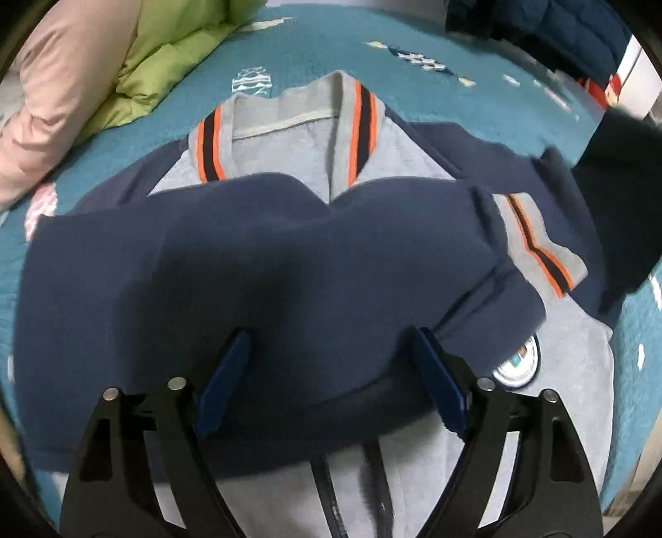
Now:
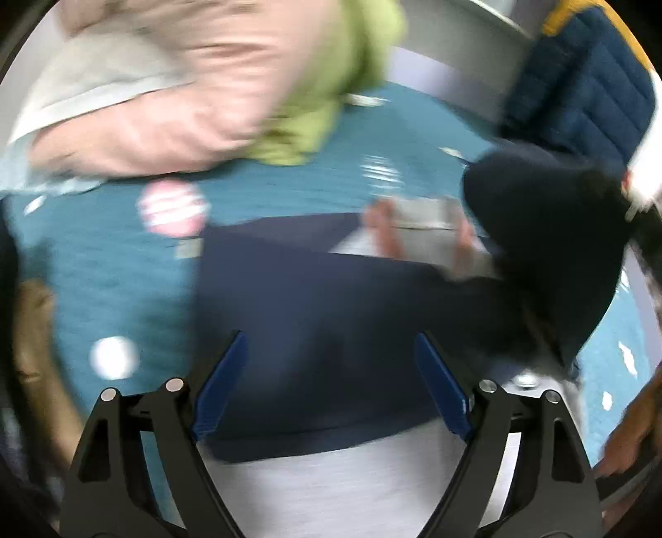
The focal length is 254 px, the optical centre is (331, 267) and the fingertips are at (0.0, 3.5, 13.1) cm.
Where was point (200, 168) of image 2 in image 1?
[53, 164]
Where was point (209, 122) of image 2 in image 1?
[37, 120]
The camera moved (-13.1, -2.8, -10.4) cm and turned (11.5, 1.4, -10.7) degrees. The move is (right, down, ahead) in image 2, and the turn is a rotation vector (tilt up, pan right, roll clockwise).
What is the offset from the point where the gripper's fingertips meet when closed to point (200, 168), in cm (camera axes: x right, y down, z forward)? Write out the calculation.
Same point in image 1: (53, 164)
Lens distortion: too large to triangulate
Depth by eye ≈ 24.3 cm
Right of the camera ≈ -14.8 cm
Down from the camera ≈ -11.1 cm
Offset = (right, down, depth) - fingertips = (-14.8, -11.1, 24.3) - (0.0, 3.5, 13.1) = (-14.8, -14.6, 11.2) cm
Would closing now pinch that exact spot? no
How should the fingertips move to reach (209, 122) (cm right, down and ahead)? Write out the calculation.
Same point in image 1: (37, 120)
Lens distortion: too large to triangulate
Depth by eye ≈ 19.3 cm
Right of the camera ≈ -11.7 cm
Down from the camera ≈ -13.9 cm
Offset = (right, down, depth) - fingertips = (-11.7, -13.9, 19.3) - (0.0, 3.5, 13.1) = (-11.7, -17.4, 6.2) cm
Would closing now pinch that exact spot? no
